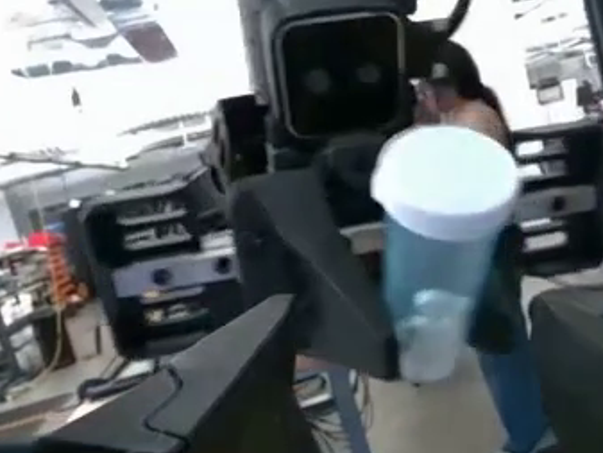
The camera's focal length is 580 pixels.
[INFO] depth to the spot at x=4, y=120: 5.38 m.
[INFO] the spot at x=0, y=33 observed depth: 5.03 m.
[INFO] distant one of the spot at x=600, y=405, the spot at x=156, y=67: The spot at x=156, y=67.
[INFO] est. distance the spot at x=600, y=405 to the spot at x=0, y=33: 5.76 m.
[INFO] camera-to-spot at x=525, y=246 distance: 0.19 m.
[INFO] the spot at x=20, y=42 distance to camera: 5.15 m.
